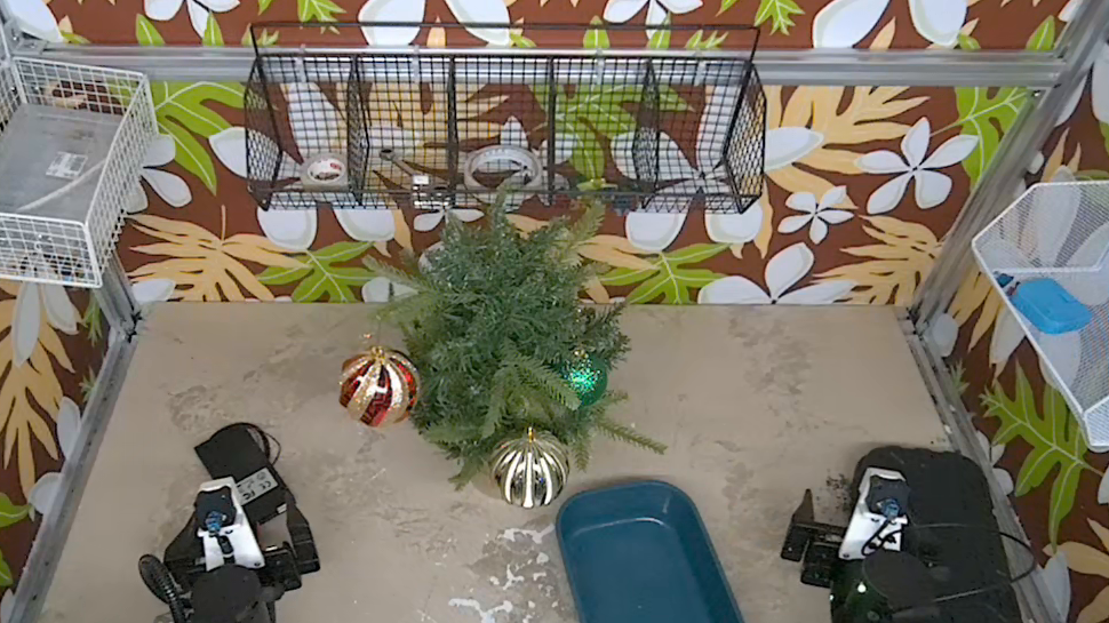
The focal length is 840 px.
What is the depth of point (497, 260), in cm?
79.4
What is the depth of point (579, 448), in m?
0.86
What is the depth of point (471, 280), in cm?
80.9
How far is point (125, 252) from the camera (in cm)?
118.5
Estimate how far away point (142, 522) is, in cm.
100.6
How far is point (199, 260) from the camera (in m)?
1.20
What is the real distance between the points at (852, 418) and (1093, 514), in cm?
28.2
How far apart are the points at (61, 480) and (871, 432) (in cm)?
107.6
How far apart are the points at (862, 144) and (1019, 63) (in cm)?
17.9
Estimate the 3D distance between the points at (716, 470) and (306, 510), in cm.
51.3
